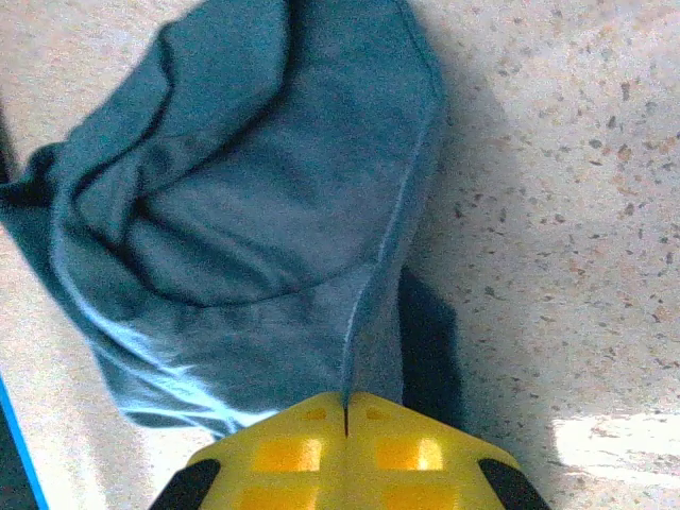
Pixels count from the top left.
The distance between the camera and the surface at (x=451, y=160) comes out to 15.1cm.
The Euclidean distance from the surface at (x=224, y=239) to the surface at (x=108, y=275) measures 4.2cm.
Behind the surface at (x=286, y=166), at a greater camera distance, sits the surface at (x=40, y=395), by 34.3cm.
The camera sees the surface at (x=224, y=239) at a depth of 15.8cm.
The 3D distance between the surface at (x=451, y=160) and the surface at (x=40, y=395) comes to 57.2cm.
